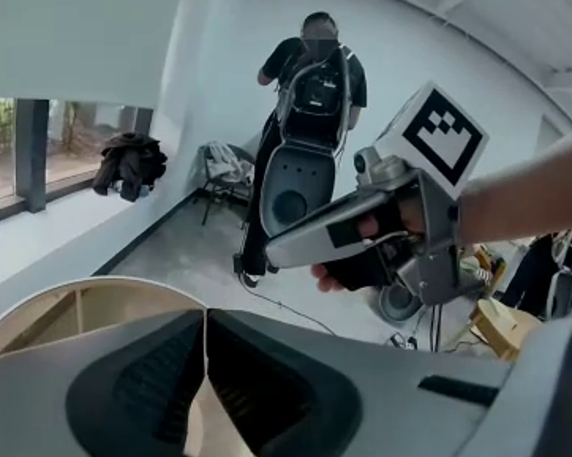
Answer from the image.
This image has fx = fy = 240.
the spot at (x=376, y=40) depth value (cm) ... 230.6
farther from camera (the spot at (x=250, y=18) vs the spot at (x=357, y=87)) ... spot at (x=250, y=18)
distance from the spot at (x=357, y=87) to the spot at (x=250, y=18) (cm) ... 191.5
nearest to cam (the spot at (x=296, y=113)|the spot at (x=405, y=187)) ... spot at (x=405, y=187)
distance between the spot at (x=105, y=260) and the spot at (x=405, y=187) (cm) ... 132.7
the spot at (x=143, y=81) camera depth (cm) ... 109.0
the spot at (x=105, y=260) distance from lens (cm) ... 101.4
